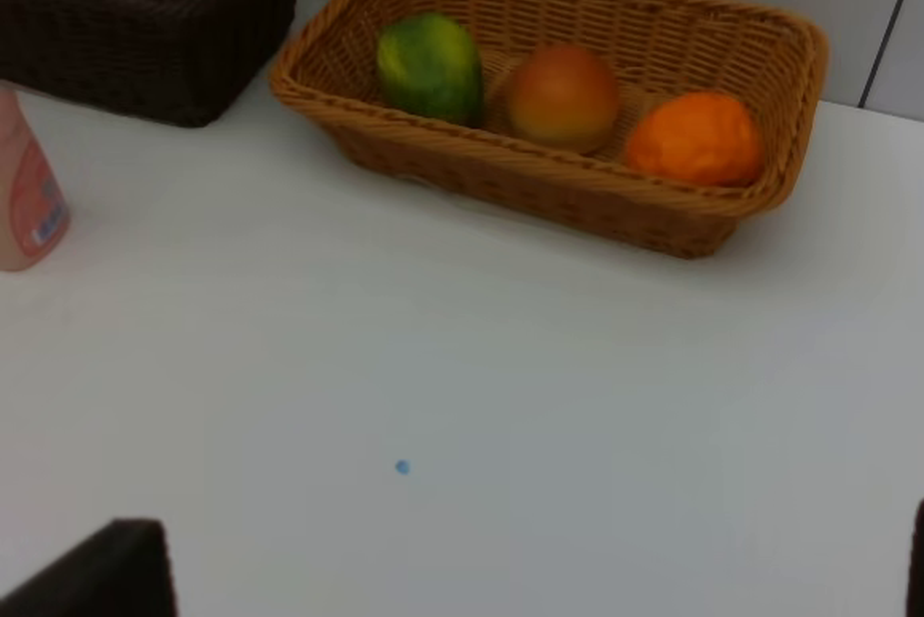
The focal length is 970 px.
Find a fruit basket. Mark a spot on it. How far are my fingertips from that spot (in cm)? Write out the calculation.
Where the fingertips would meet: at (535, 550), depth: about 12.0 cm
Fruit basket: at (666, 42), depth: about 59.1 cm
Ahead = object depth - fingertip depth = 59.1 - 12.0 = 47.1 cm
Right of the fingertips: about 8.9 cm
Down from the fingertips: about -19.2 cm
Straight-line distance = sqrt(ahead^2 + right^2 + down^2) = sqrt(47.1^2 + 8.9^2 + (-19.2)^2) = 51.6 cm
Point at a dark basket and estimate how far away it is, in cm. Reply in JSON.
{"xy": [147, 19], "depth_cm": 50.7}
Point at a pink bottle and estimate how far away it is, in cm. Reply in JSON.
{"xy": [34, 209], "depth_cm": 48.9}
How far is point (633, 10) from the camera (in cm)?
58.4
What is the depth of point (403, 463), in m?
0.438
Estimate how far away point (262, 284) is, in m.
0.504
